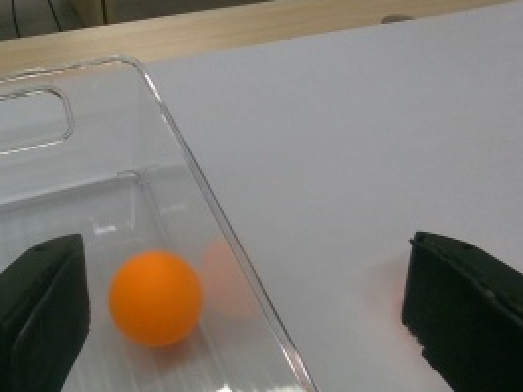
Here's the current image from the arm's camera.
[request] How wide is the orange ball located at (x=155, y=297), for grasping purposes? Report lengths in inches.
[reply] Close to 1.5 inches.
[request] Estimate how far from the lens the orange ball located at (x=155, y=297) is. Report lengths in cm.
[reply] Somewhere near 17.2 centimeters.
